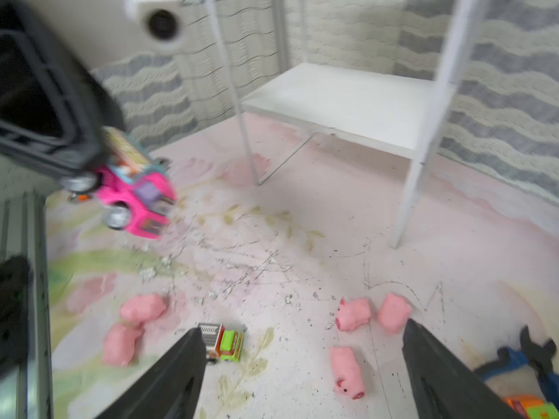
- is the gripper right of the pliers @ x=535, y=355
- No.
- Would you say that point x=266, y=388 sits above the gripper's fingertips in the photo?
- No.
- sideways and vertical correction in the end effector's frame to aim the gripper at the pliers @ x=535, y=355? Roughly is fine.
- Right: 24 centimetres / down: 15 centimetres.
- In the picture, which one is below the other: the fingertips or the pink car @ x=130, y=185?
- The fingertips.
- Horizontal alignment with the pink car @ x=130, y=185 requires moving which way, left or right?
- Left.
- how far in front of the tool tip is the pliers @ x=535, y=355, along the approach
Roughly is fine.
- Around 9 centimetres.
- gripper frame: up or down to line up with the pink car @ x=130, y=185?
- Up.
